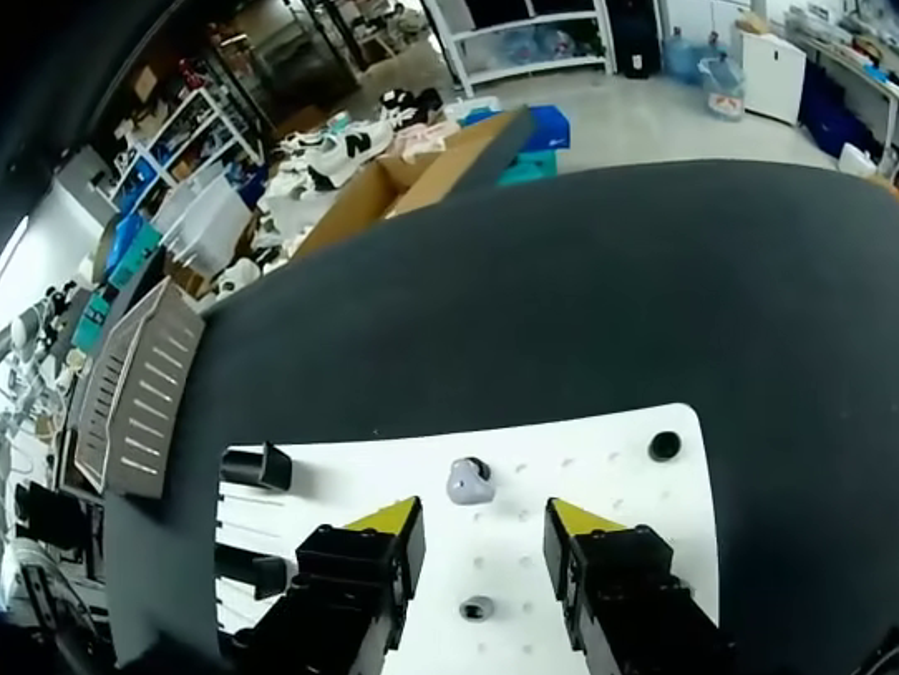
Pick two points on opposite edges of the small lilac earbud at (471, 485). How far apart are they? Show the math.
Physical size ≈ 1.7 cm
Opposite edges: (471, 458), (471, 505)
Apparent size = 505 − 458 = 47 px
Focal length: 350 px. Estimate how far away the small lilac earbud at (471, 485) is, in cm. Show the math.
Distance = focal length × physical size ÷ apparent size = 350 × 1.7 ÷ 47 = 12.7 cm
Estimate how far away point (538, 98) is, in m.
1.854
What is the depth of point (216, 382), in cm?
25.9
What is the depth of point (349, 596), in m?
0.063
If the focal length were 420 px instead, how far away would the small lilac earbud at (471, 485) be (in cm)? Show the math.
Distance = focal length × physical size ÷ apparent size = 420 × 1.7 ÷ 47 = 15.2 cm
